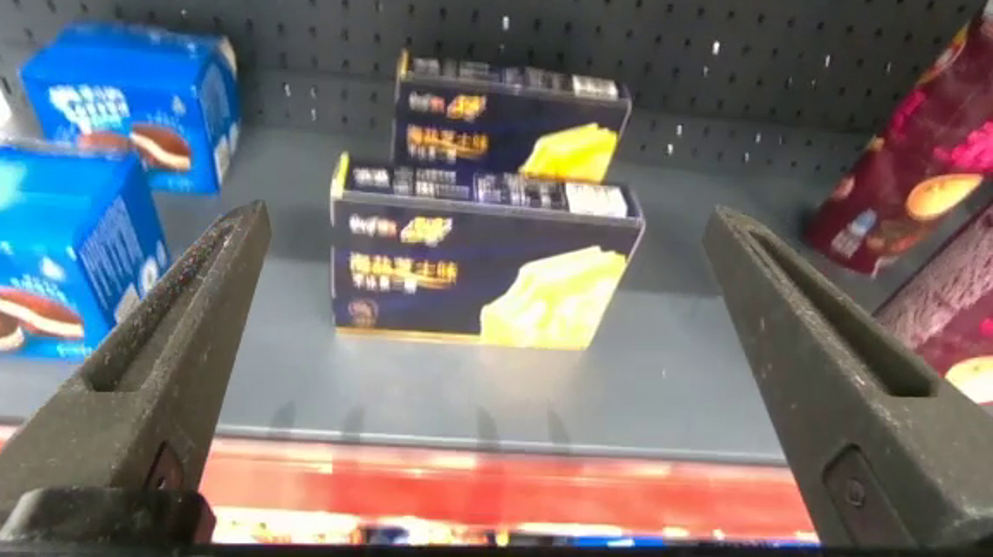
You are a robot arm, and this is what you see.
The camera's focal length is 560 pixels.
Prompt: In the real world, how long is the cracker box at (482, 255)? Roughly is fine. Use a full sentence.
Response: Measured along its longest side, the cracker box at (482, 255) is about 6 inches.

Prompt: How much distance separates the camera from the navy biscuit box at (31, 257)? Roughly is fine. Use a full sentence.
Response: From the look of it, the navy biscuit box at (31, 257) is 10 inches from the camera.

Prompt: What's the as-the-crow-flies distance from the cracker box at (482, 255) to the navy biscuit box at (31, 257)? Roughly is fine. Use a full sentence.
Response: The vector from the cracker box at (482, 255) to the navy biscuit box at (31, 257) has a length of 8 inches.

